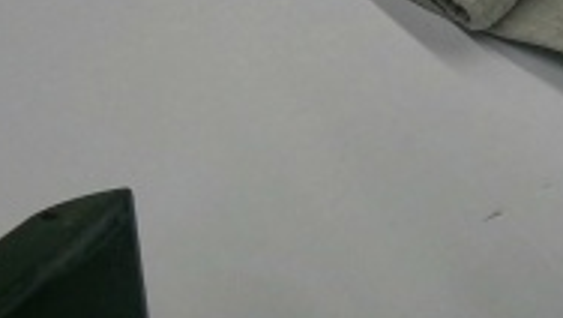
[INFO] pixel 513,241 / pixel 432,16 distance (mm): 89
[INFO] further back: pixel 513,241 or pixel 16,172: pixel 16,172
[INFO] point-to-point distance pixel 384,64–pixel 393,250 (mm): 67
[INFO] measured distance pixel 546,316 to pixel 67,112 (mm): 155
[INFO] camera-to-pixel 546,316 distance (mm): 156
[INFO] pixel 393,250 compared to pixel 432,16, nearer: pixel 393,250
[INFO] pixel 67,112 depth (from camera) (mm): 216
